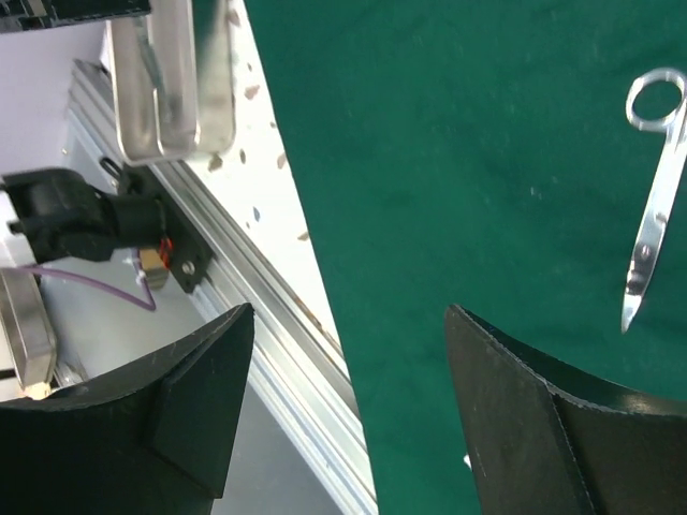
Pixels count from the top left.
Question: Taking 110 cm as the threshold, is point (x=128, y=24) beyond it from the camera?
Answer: nope

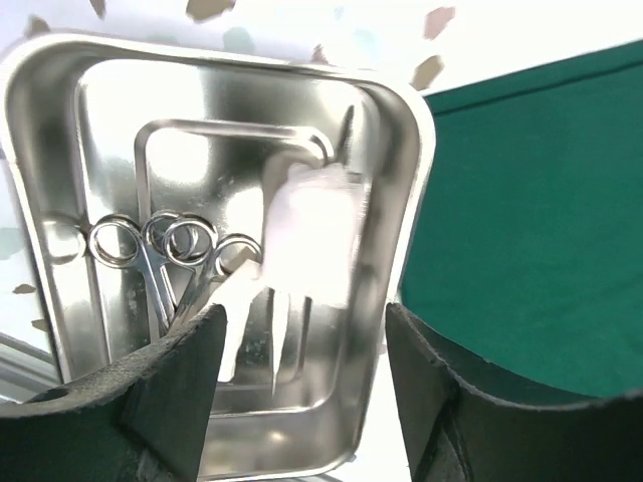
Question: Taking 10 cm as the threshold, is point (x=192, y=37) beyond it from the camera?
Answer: yep

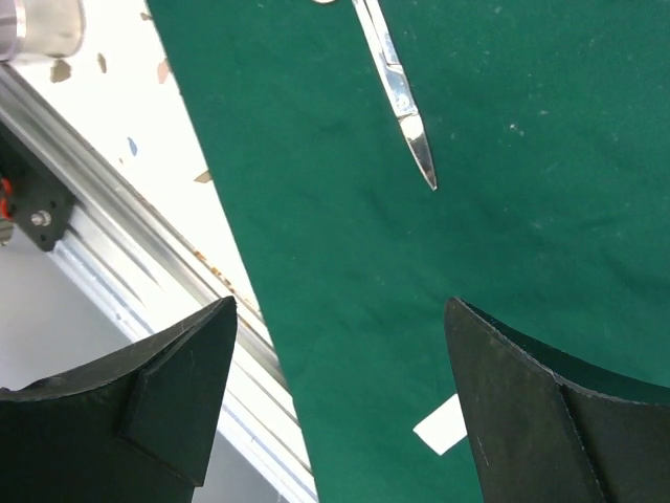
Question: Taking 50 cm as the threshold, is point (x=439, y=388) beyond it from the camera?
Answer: nope

